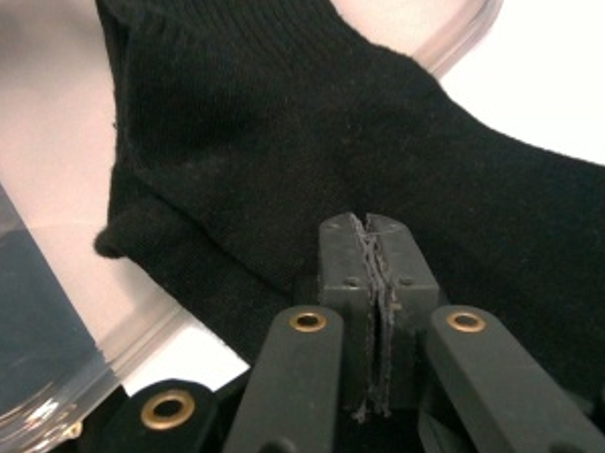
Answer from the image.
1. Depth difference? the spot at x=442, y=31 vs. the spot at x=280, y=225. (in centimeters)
4.2
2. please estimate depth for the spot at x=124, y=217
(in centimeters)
11.8
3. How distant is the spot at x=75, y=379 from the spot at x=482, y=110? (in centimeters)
13.9
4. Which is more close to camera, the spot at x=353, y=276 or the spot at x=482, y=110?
spot at x=353, y=276
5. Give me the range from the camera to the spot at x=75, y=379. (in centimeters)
11.9
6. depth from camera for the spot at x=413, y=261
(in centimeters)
7.9
